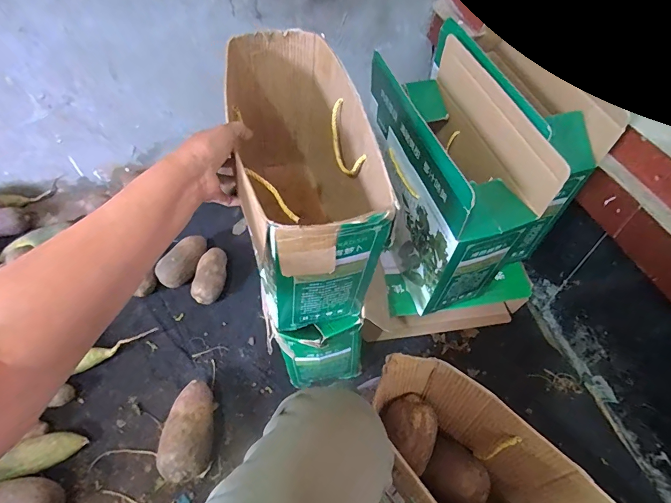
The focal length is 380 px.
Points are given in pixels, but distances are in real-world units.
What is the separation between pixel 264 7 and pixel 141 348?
807 millimetres

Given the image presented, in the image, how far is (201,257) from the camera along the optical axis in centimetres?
89.3

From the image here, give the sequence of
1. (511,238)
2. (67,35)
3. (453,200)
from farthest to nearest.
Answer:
1. (67,35)
2. (511,238)
3. (453,200)

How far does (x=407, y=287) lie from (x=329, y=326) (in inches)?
9.68

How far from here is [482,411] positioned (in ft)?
1.468

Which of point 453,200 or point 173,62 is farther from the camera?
point 173,62

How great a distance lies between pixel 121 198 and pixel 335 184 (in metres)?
0.514

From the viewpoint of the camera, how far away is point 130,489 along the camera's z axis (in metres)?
0.666

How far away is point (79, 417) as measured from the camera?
745 mm

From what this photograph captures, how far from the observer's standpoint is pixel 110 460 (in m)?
0.687

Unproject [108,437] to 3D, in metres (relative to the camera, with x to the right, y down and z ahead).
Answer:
(-0.433, 0.356, 0.722)

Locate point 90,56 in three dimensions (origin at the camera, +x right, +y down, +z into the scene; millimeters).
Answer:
(-559, -444, 861)

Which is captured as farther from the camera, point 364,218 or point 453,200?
point 453,200

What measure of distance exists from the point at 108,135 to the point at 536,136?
1019 mm

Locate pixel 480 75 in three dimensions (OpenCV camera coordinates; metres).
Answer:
(0.231, -0.280, 0.601)

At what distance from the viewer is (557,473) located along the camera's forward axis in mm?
395

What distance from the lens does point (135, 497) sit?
65.8cm

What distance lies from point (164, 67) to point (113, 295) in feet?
2.712

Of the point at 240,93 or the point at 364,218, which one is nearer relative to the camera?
the point at 364,218

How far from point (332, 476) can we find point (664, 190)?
567mm

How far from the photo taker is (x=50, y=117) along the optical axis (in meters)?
0.938

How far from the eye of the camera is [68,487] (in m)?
0.659

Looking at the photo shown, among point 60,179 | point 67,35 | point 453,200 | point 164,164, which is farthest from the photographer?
point 60,179
